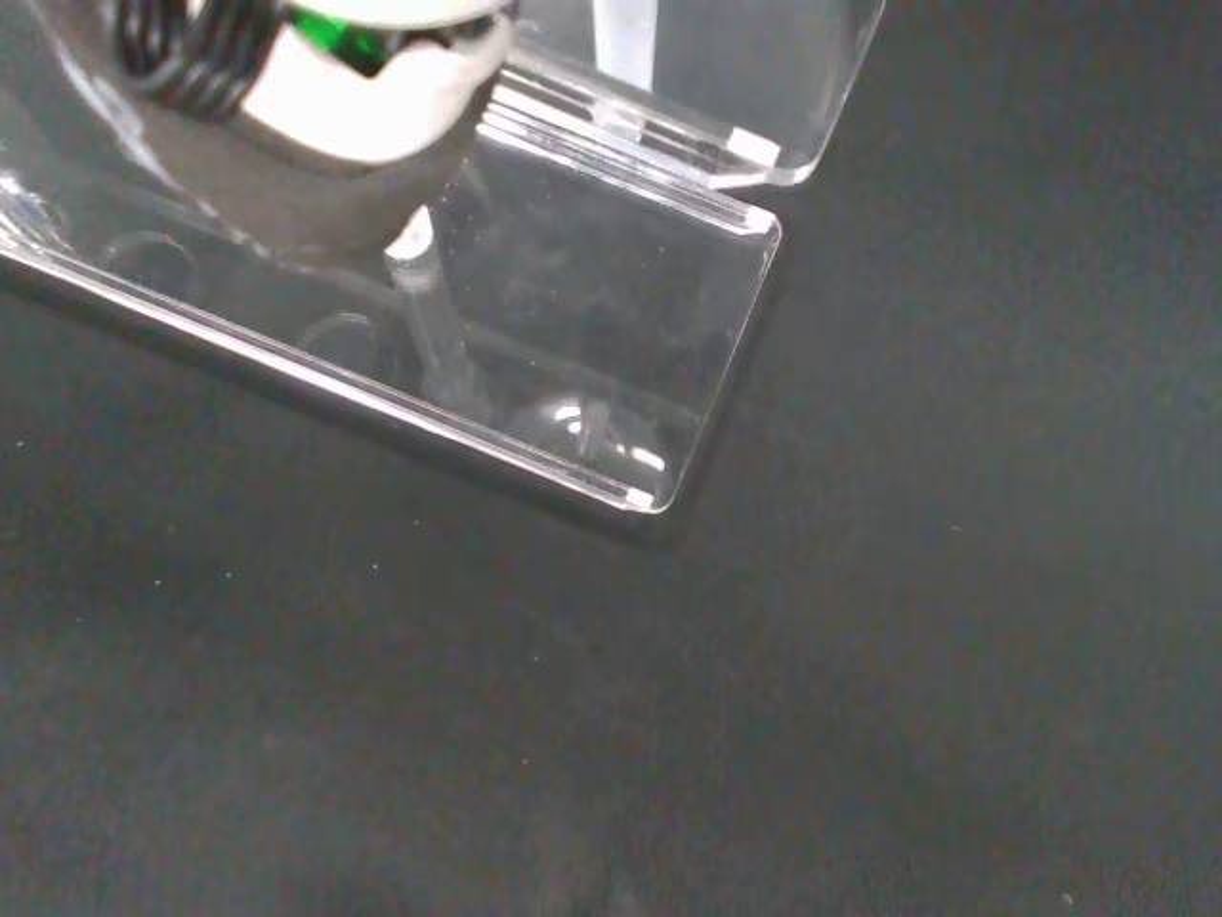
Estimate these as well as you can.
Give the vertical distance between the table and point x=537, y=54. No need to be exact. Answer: 7 inches
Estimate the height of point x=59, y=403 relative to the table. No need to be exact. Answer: 0 inches
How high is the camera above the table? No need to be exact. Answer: 12 inches
